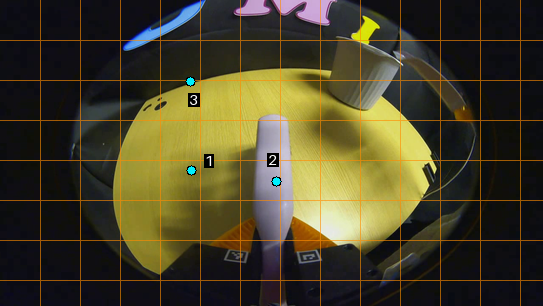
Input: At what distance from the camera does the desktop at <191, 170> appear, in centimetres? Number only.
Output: 21
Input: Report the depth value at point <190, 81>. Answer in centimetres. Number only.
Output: 37
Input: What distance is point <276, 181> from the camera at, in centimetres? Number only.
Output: 11
